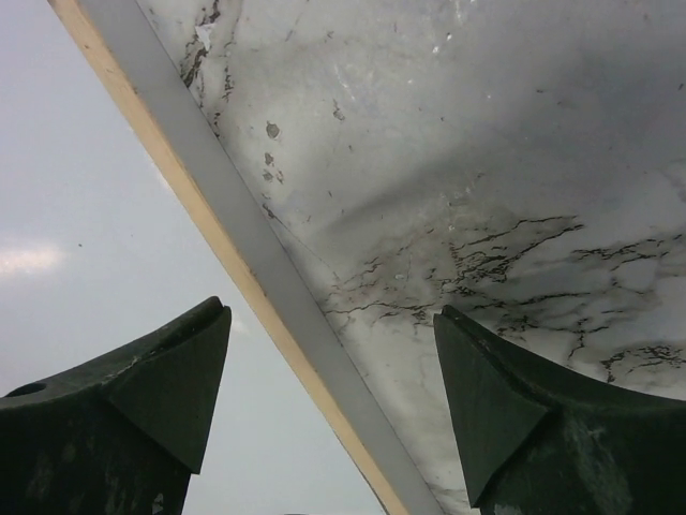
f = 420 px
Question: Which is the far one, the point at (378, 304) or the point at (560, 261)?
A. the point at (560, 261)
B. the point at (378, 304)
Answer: B

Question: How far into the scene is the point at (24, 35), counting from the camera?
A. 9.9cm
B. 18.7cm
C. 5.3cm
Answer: B

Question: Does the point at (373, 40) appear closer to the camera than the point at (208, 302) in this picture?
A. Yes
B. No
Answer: A

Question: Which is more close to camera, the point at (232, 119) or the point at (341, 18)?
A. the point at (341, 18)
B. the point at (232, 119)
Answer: A

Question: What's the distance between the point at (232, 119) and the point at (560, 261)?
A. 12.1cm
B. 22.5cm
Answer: A

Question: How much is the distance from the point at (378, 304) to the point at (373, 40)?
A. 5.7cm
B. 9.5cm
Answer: B

